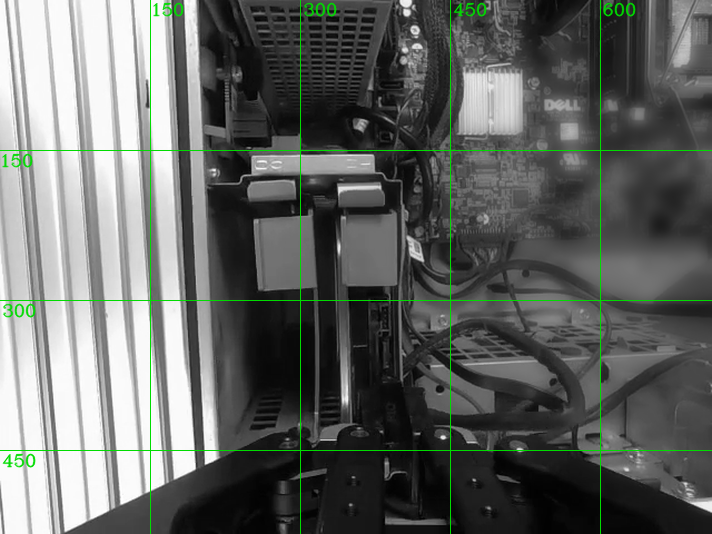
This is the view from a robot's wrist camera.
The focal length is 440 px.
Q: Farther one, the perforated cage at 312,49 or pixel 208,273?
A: the perforated cage at 312,49
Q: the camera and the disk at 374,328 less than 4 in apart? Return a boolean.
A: False
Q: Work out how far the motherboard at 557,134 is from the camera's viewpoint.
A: Around 11.9 in.
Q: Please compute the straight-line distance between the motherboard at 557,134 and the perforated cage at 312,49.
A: Just about 7.8 in.
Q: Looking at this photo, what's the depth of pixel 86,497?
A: 12.0 in, roughly.
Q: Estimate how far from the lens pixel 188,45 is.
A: About 5.5 in from the camera.
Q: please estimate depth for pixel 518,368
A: 8.7 in.
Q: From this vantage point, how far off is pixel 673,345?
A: Estimated at 9.6 in.
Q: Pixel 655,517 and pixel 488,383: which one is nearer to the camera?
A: Pixel 655,517 is closer.
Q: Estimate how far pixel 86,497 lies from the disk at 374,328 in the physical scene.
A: Estimated: 10.9 in.
